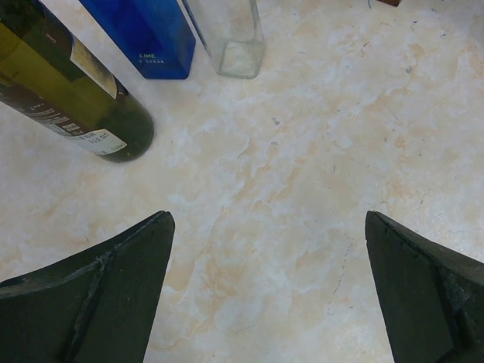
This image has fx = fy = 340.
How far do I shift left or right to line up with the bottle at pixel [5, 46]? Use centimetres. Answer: 16.7 cm to the left
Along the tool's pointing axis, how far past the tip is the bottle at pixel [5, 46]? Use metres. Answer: 0.117 m
